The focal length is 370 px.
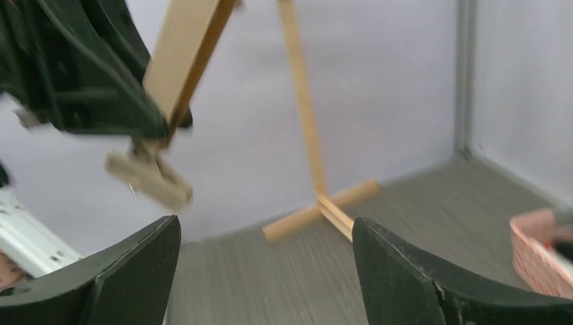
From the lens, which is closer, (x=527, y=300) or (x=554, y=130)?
(x=527, y=300)

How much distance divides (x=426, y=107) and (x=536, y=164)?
25.8 cm

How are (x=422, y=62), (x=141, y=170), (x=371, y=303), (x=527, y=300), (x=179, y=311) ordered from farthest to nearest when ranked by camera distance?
(x=422, y=62), (x=179, y=311), (x=141, y=170), (x=371, y=303), (x=527, y=300)

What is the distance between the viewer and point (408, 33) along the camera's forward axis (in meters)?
0.783

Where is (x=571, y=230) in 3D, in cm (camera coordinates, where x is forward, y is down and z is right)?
(53.1, 9.8, 40.9)

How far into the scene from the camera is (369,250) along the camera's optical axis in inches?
4.96

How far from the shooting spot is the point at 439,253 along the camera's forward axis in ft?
1.938

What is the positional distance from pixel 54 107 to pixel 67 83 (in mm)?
16

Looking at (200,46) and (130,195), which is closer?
(200,46)

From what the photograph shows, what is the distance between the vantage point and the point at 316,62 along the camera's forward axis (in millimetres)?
754

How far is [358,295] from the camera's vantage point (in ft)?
1.803

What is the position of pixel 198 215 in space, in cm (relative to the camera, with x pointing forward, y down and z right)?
(82.3, 12.2, -20.2)

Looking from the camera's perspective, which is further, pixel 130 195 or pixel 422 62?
pixel 422 62

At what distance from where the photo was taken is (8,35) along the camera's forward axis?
0.658 ft

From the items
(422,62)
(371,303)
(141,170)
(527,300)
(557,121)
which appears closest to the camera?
(527,300)

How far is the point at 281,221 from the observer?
723mm

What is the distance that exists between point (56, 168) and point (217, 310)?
16.85 inches

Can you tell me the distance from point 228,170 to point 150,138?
0.601 metres

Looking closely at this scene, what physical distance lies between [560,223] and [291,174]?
0.497m

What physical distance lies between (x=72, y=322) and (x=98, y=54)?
166 mm

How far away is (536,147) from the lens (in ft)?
2.274

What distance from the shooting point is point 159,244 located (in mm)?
120

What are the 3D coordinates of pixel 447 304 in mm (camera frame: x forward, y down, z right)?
(71, 28, 31)
